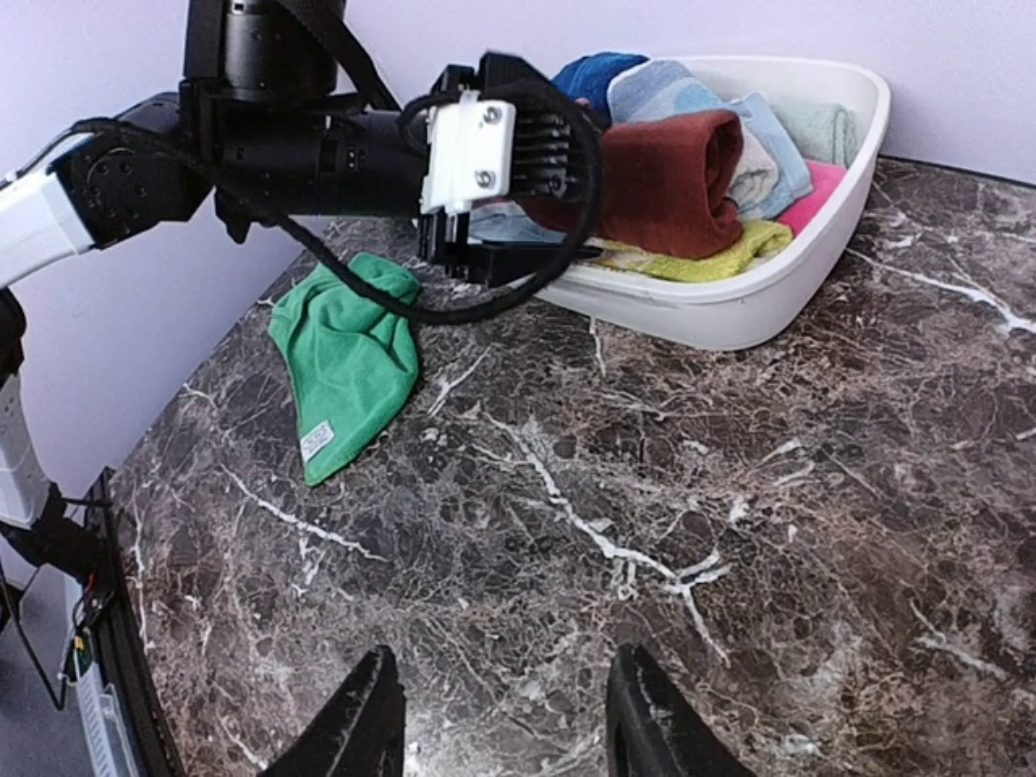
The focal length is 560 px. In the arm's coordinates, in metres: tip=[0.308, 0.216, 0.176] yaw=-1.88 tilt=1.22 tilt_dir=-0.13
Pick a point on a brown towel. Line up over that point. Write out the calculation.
Brown towel: pixel (667, 206)
Where the gripper would land: (672, 735)
Offset right in the picture ≈ 0.062 m
Offset up in the picture ≈ 0.217 m
Picture right, in the arm's axes = (cos(yaw), sin(yaw)) = (cos(-1.88), sin(-1.88)) = (-0.304, -0.953)
Picture up, in the arm's axes = (-sin(yaw), cos(yaw)) = (0.953, -0.304)
Move = offset right · picture right + offset up · picture up = 0.062 · (-0.304, -0.953) + 0.217 · (0.953, -0.304) = (0.188, -0.125) m
New position = tip + move = (0.308, 0.216) + (0.188, -0.125) = (0.496, 0.091) m
Length of the move = √(0.188² + (-0.125)²) = 0.226 m
Lined up before moving (within 0.02 m)? 0.226 ≥ 0.02, so no
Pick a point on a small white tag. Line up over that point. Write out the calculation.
Small white tag: pixel (321, 436)
Where the gripper would land: (672, 735)
Offset right in the picture ≈ -0.253 m
Offset up in the picture ≈ 0.250 m
Picture right, in the arm's axes = (cos(yaw), sin(yaw)) = (cos(-1.88), sin(-1.88)) = (-0.304, -0.953)
Picture up, in the arm's axes = (-sin(yaw), cos(yaw)) = (0.953, -0.304)
Move = offset right · picture right + offset up · picture up = -0.253 · (-0.304, -0.953) + 0.250 · (0.953, -0.304) = (0.315, 0.165) m
New position = tip + move = (0.308, 0.216) + (0.315, 0.165) = (0.623, 0.381) m
Length of the move = √(0.315² + 0.165²) = 0.356 m
Lined up before moving (within 0.02 m)? 0.356 ≥ 0.02, so no
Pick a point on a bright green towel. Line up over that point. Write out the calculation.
Bright green towel: pixel (350, 352)
Where the gripper would land: (672, 735)
Offset right in the picture ≈ -0.223 m
Offset up in the picture ≈ 0.323 m
Picture right, in the arm's axes = (cos(yaw), sin(yaw)) = (cos(-1.88), sin(-1.88)) = (-0.304, -0.953)
Picture up, in the arm's axes = (-sin(yaw), cos(yaw)) = (0.953, -0.304)
Move = offset right · picture right + offset up · picture up = -0.223 · (-0.304, -0.953) + 0.323 · (0.953, -0.304) = (0.376, 0.114) m
New position = tip + move = (0.308, 0.216) + (0.376, 0.114) = (0.684, 0.330) m
Length of the move = √(0.376² + 0.114²) = 0.393 m
Lined up before moving (within 0.02 m)? 0.393 ≥ 0.02, so no
